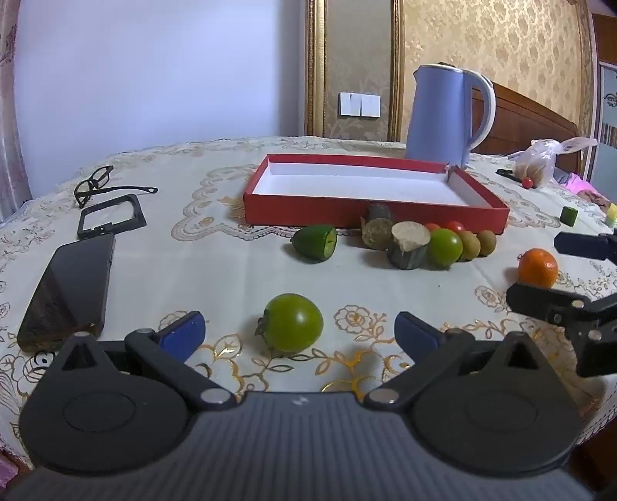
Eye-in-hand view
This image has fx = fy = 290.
Q: is the blue kettle at pixel (444,116) closer than 100 centimeters to the camera
A: yes
Q: is the green tomato at pixel (294,328) closer than 30 centimeters to the camera
A: yes
Q: is point (296,340) closer than 11 centimeters to the camera
A: no
Q: is the phone at pixel (69,293) closer than 8.3 centimeters to the camera
A: no
Q: is the red box at pixel (347,210) closer than 10 centimeters to the camera
A: no
Q: is point (436,77) closer than 30 centimeters to the camera
A: no
Q: Check: point (323,190) nearer than 20 centimeters to camera?
A: no
